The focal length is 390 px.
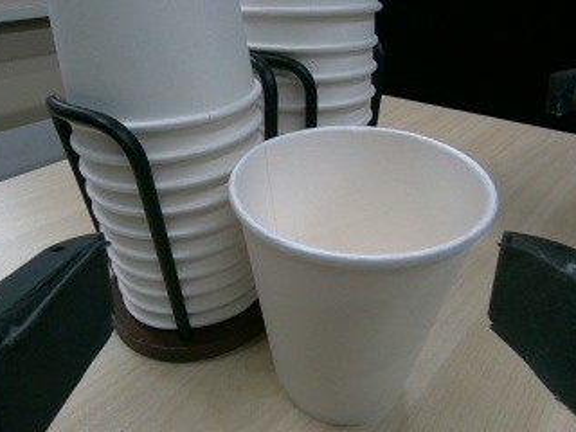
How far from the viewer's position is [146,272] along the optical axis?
0.18m

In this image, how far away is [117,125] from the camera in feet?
0.44

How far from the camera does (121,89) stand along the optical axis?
0.14m

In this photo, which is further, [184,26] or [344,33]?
[344,33]

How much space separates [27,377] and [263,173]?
0.372 feet

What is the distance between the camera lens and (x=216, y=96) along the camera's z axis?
14.8 centimetres

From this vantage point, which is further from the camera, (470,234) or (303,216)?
(303,216)

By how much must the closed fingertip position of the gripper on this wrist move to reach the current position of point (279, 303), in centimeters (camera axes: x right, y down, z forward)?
(-0.8, 2.3, 1.7)

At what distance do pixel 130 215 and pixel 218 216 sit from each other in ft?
0.12

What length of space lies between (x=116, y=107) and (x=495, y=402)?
0.671 feet

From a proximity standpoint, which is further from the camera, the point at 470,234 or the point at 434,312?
the point at 434,312

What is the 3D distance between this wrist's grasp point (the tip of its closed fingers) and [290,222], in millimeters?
66

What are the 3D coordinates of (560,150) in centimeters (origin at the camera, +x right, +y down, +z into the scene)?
(27.2, -6.6, 40.1)

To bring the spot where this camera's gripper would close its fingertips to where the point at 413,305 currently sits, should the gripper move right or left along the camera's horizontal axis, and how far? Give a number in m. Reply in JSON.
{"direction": "right", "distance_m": 0.033}

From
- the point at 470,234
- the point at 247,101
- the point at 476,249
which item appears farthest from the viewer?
the point at 476,249

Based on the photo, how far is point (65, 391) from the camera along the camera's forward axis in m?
0.07

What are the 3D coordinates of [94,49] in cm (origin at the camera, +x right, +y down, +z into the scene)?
(-6.7, -5.8, 13.1)

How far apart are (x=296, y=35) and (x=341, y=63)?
2.8cm

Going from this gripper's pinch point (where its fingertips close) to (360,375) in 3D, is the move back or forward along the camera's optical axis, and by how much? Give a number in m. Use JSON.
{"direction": "forward", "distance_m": 0.030}

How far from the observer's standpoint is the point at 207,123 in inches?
5.84

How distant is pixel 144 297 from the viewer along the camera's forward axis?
0.19 meters

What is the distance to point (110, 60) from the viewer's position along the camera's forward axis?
0.13 m

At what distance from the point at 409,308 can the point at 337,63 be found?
0.14 metres

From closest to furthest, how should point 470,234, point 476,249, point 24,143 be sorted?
point 470,234, point 476,249, point 24,143

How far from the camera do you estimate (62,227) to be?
0.989 ft

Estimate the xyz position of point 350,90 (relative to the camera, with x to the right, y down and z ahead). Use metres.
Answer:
(0.034, -0.069, 0.217)

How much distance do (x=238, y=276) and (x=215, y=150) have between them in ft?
0.23
